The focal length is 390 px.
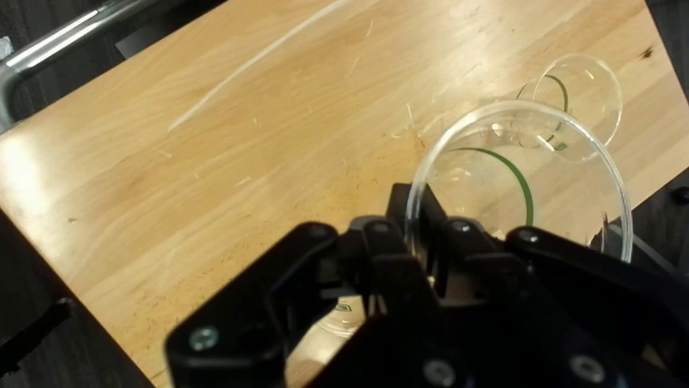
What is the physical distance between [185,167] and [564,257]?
0.357m

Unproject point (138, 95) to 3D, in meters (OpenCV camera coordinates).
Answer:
(-0.200, -0.089, 0.374)

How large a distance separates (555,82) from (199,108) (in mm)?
403

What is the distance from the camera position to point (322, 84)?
16.15 inches

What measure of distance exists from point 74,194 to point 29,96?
101.7 centimetres

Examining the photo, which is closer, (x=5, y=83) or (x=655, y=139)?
(x=5, y=83)

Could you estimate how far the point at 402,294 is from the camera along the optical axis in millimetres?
91

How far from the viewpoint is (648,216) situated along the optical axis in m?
1.617

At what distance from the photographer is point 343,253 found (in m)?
0.123

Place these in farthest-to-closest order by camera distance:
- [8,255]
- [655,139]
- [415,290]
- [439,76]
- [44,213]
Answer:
[8,255]
[655,139]
[439,76]
[44,213]
[415,290]

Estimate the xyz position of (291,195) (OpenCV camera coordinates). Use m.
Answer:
(-0.060, 0.007, 0.414)

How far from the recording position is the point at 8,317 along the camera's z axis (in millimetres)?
1140

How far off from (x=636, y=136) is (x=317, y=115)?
406 mm

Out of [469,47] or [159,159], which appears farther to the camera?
[469,47]

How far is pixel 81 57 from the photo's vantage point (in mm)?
1124

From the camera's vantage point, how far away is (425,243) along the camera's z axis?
0.147 meters

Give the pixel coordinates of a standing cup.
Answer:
(576, 108)

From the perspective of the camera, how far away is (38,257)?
45.06 inches
